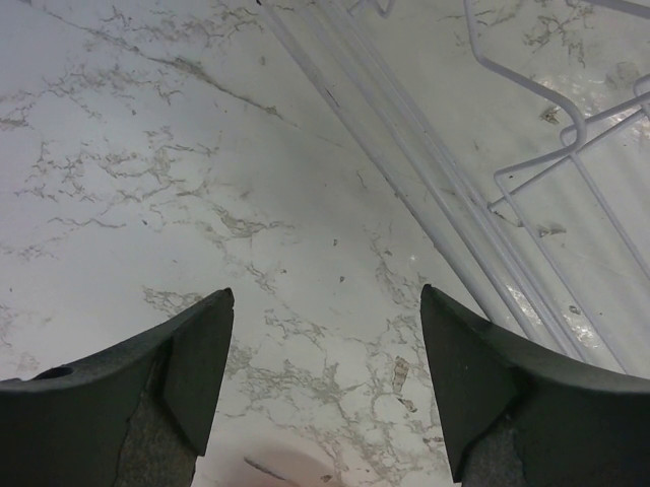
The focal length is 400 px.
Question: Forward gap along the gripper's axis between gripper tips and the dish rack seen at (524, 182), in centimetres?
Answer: Around 7cm forward.

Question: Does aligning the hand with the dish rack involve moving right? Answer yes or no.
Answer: yes

